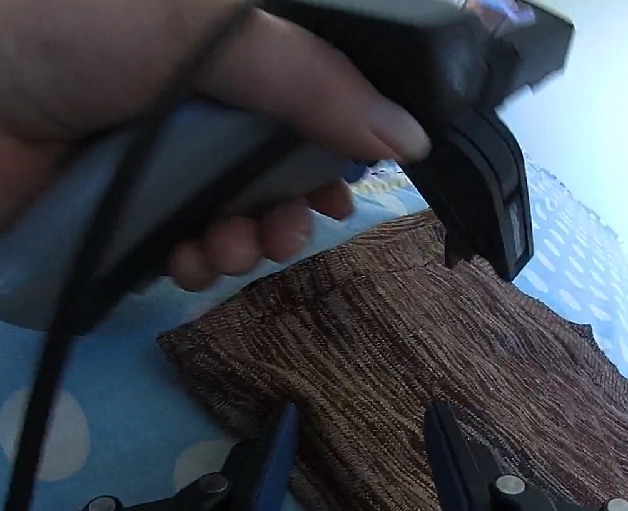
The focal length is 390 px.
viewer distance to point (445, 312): 7.5 inches
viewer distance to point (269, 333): 5.5 inches
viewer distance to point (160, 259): 3.9 inches
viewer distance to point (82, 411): 3.5 inches
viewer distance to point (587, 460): 5.4 inches
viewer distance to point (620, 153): 57.7 inches
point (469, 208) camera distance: 4.4 inches
